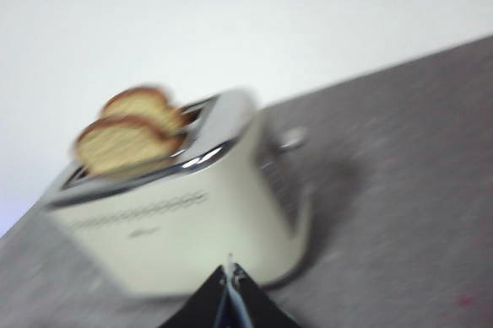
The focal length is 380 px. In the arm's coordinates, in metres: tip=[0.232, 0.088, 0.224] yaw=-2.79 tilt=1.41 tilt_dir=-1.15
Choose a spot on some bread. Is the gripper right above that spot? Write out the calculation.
Bread: at (121, 142)
Where the gripper would land: below the image
Error right in the image ~ -0.113 m
Error up in the image ~ 0.233 m
Image right, in the arm's axes = (cos(yaw), sin(yaw)) = (cos(-2.79), sin(-2.79)) = (-0.939, -0.344)
Image up, in the arm's axes = (-sin(yaw), cos(yaw)) = (0.344, -0.939)
Move = error right * image right + error up * image up = -0.113 * (-0.939, -0.344) + 0.233 * (0.344, -0.939) = (0.186, -0.180) m
Target = tip + move = (0.232, 0.088) + (0.186, -0.180) = (0.418, -0.092) m
Distance to move = sqrt(0.186**2 + (-0.180)**2) = 0.259 m
Lined up (within 0.02 m)? 0.259 >= 0.02, so no
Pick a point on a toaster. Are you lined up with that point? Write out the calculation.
Toaster: at (171, 219)
Where the gripper would land: below the image
Error right in the image ~ -0.093 m
Error up in the image ~ 0.197 m
Image right, in the arm's axes = (cos(yaw), sin(yaw)) = (cos(-2.79), sin(-2.79)) = (-0.939, -0.344)
Image up, in the arm's axes = (-sin(yaw), cos(yaw)) = (0.344, -0.939)
Move = error right * image right + error up * image up = -0.093 * (-0.939, -0.344) + 0.197 * (0.344, -0.939) = (0.155, -0.153) m
Target = tip + move = (0.232, 0.088) + (0.155, -0.153) = (0.387, -0.065) m
Distance to move = sqrt(0.155**2 + (-0.153)**2) = 0.218 m
Lined up (within 0.02 m)? 0.218 >= 0.02, so no
